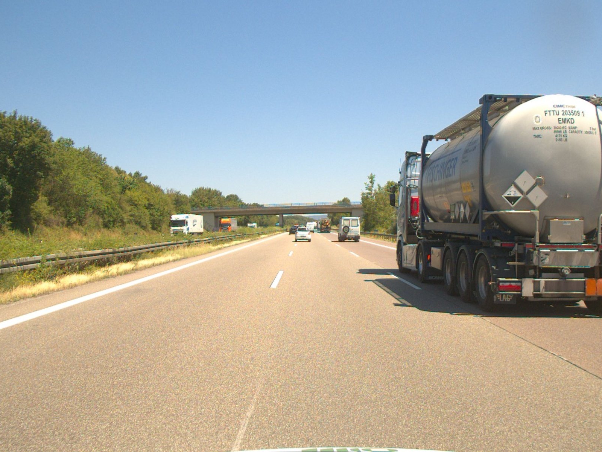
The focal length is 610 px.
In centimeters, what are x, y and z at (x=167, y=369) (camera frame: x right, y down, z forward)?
(-145, 150, 669)

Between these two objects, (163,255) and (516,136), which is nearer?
(516,136)

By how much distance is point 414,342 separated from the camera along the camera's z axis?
8317mm

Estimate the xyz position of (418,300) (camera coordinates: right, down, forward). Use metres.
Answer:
(2.55, 1.54, 13.08)

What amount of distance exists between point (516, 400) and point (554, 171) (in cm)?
511

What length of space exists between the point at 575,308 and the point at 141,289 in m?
10.3

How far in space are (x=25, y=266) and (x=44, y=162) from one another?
51.4 meters

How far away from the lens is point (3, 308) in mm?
12250

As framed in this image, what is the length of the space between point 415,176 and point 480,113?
21.3ft

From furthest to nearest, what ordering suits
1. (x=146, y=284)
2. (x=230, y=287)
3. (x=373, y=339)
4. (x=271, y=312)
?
1. (x=146, y=284)
2. (x=230, y=287)
3. (x=271, y=312)
4. (x=373, y=339)

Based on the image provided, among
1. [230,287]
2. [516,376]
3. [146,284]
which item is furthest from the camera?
[146,284]

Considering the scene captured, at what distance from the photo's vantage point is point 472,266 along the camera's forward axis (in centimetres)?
1240

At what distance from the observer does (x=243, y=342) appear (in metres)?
8.26

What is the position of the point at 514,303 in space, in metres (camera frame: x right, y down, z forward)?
(3.51, 1.21, 9.88)

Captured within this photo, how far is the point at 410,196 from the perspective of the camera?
1941 cm

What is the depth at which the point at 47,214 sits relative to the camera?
71.3 m

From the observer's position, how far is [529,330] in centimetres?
934

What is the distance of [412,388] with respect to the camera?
6.02m

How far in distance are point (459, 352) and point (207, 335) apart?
3.56 meters

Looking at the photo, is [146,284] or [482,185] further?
[146,284]

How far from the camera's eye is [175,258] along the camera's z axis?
2964cm

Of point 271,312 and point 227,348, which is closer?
point 227,348

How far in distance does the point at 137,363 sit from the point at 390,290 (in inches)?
363
